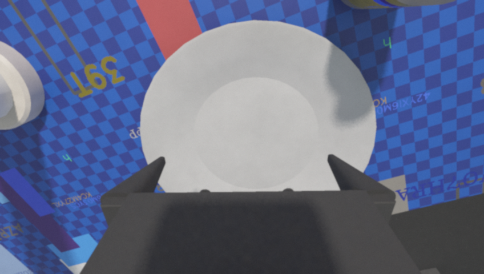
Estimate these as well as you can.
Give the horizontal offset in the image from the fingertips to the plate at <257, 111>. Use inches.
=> 0.5 inches right
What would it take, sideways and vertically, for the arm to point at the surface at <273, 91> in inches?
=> 1.1 inches right, 0.3 inches up
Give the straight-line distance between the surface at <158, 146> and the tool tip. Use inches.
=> ~5.7 inches
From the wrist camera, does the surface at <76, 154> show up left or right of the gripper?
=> Left
